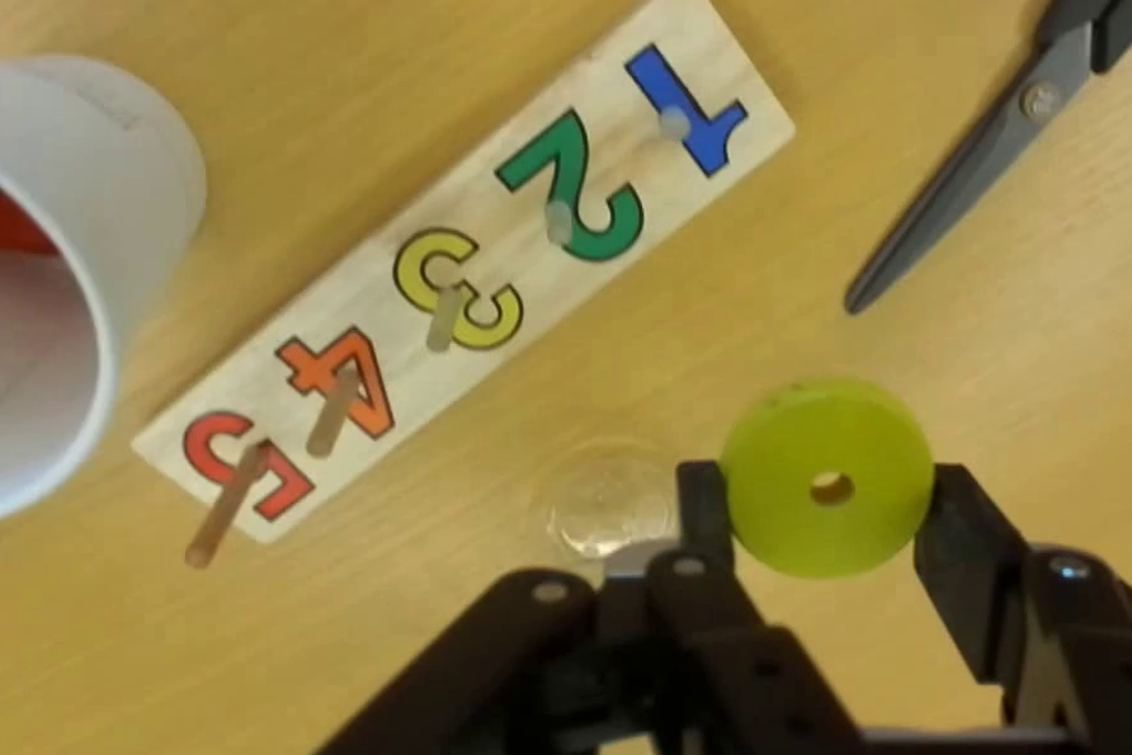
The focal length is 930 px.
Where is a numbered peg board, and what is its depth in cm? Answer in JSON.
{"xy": [581, 154], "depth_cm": 25.8}
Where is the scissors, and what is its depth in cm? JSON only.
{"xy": [1078, 27], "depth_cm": 26.0}
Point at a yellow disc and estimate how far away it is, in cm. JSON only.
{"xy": [824, 462], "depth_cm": 15.5}
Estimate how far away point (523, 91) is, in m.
0.26
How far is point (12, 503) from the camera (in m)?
0.18
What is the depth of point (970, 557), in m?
0.14
